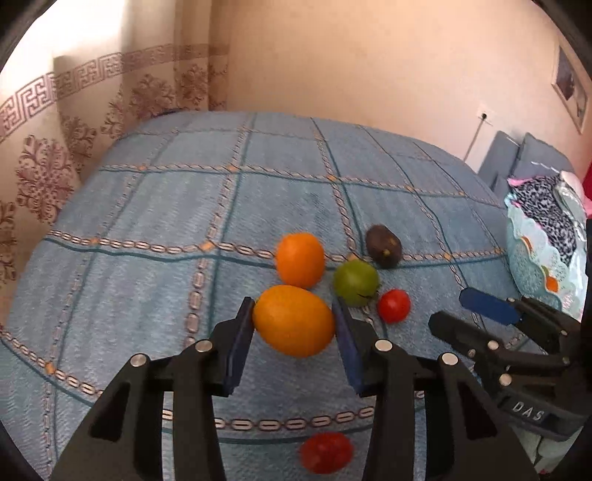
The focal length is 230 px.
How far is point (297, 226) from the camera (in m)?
0.215
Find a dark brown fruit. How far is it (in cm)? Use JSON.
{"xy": [384, 246], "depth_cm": 18.6}
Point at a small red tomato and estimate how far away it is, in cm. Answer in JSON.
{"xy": [394, 305], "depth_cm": 15.2}
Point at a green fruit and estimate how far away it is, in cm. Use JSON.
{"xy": [356, 282], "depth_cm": 15.4}
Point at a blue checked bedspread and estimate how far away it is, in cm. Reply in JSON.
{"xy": [185, 207], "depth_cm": 20.6}
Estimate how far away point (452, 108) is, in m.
0.907
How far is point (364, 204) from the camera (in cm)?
25.9
